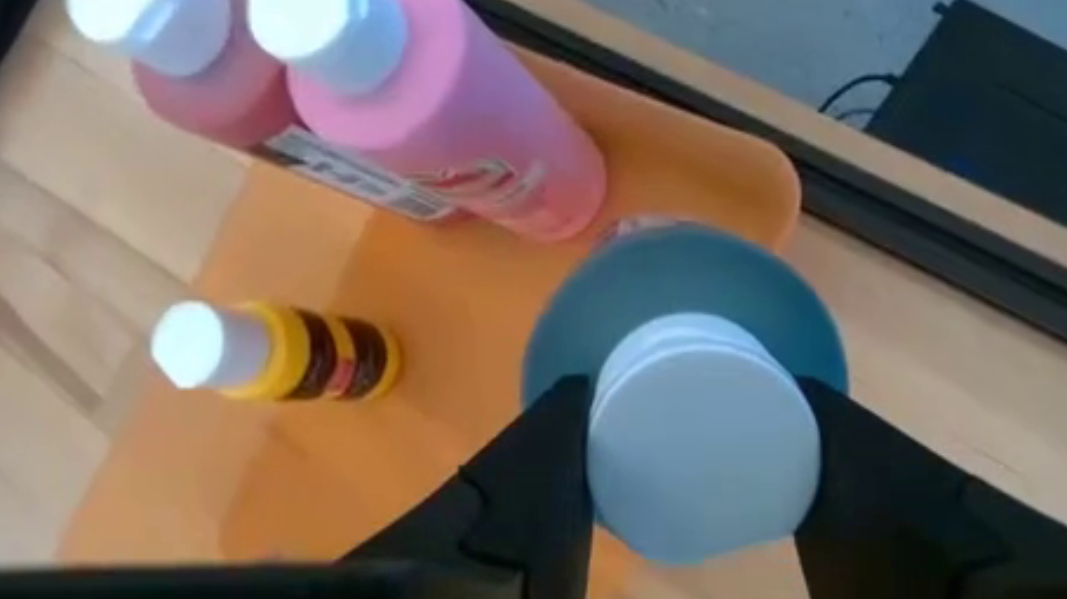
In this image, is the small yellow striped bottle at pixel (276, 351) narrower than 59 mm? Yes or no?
Yes
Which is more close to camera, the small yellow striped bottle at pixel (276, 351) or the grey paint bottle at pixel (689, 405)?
The grey paint bottle is closest.
